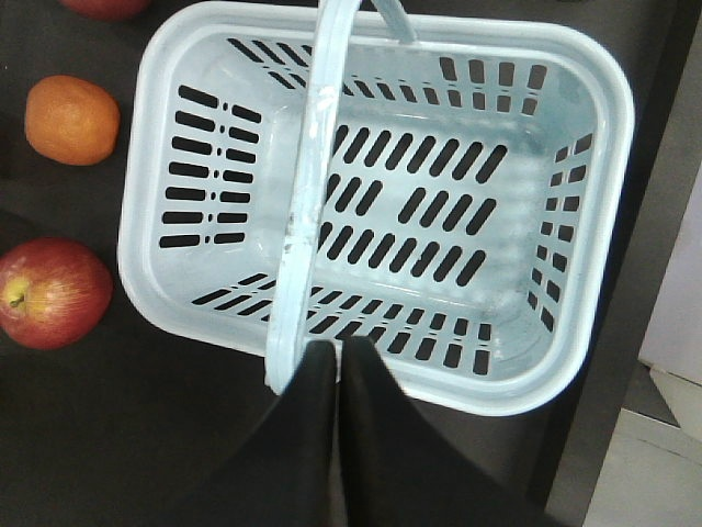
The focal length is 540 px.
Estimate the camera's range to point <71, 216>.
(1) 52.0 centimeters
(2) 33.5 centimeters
(1)
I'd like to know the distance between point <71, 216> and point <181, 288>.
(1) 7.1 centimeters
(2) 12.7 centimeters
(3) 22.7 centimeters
(3)
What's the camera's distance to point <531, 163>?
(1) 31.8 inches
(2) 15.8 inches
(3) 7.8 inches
(2)
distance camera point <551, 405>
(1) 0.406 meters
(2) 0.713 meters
(1)
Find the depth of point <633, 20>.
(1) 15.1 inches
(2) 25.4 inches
(1)
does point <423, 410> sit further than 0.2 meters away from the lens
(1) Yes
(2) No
(1)
